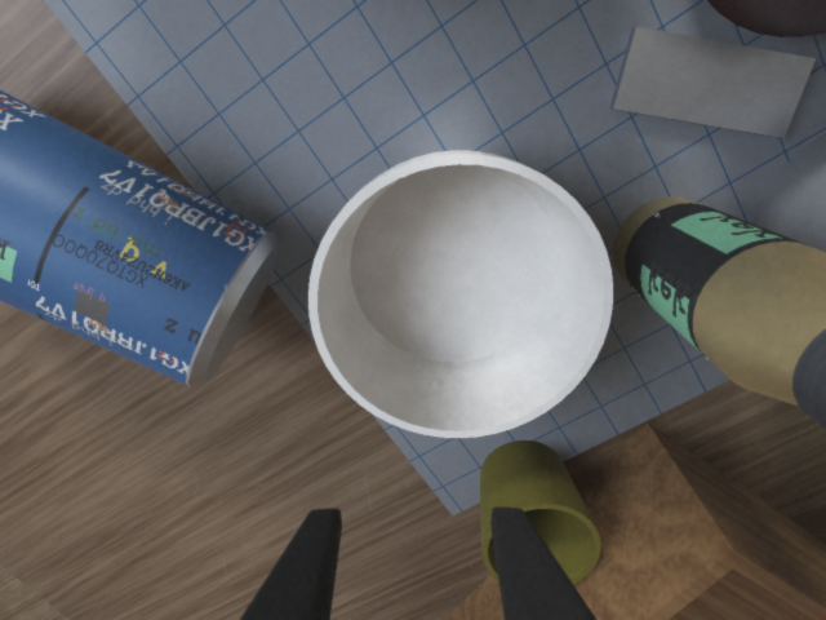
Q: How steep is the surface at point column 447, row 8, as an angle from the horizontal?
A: approximately 0 deg
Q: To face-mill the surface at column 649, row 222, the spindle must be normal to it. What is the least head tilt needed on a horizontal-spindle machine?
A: approximately 0 deg
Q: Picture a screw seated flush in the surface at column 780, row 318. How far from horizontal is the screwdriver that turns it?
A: approximately 18 deg
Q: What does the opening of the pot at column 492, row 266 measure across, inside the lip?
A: approximately 9.9 centimetres
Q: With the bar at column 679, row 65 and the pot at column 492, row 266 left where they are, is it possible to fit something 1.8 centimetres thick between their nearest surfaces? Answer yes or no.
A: yes
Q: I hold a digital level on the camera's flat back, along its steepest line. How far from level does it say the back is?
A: approximately 22 deg
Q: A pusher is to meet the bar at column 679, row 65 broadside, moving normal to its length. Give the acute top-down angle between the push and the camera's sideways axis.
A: approximately 84 deg
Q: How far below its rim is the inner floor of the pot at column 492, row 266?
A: approximately 4.7 centimetres
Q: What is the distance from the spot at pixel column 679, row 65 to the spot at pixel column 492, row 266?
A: approximately 10.1 centimetres
